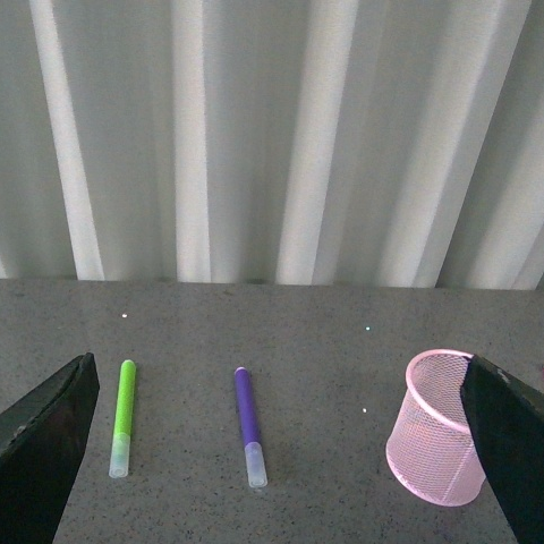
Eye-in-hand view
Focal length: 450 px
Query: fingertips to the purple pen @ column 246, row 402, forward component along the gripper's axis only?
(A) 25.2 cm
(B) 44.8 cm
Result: A
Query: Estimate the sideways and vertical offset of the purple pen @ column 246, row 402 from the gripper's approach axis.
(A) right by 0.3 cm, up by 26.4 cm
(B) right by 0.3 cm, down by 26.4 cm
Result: B
